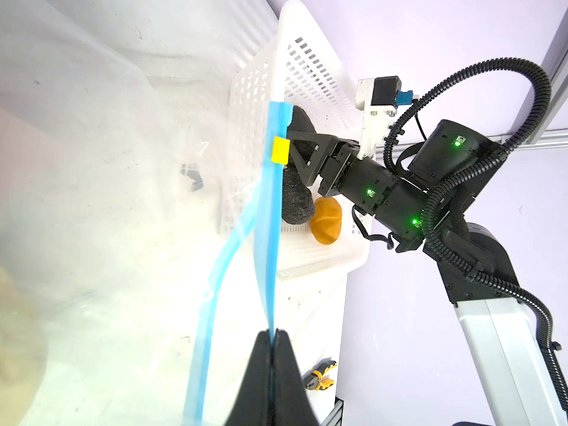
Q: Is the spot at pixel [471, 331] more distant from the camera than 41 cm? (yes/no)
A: no
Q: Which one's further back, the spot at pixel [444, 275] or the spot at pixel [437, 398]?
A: the spot at pixel [437, 398]
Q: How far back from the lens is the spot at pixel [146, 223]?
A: 21.7 cm
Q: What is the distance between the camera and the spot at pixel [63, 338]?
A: 17.0 cm
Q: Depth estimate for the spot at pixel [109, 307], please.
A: 19.5 cm
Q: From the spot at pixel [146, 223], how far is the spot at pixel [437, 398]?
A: 78.5 cm
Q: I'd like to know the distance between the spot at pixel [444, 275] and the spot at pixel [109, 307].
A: 32.0 cm
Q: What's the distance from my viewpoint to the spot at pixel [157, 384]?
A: 23.4 cm
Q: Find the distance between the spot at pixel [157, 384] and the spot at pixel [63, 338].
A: 10.4 cm
